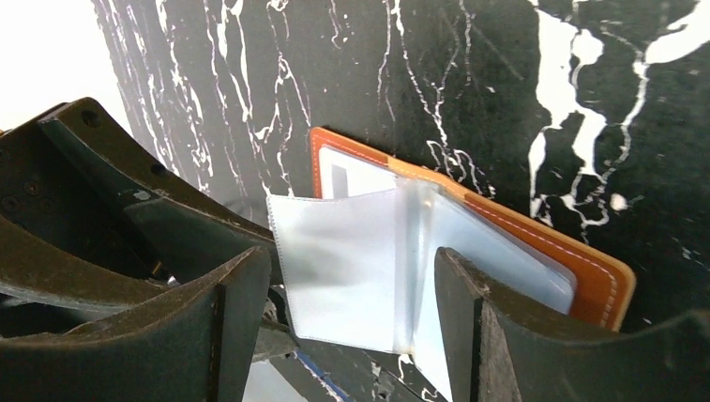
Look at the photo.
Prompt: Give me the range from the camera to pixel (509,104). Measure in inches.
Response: About 5.0 in.

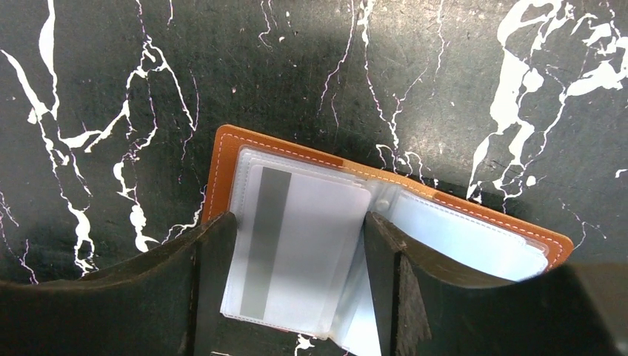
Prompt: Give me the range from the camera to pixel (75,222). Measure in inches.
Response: About 6.8 in.

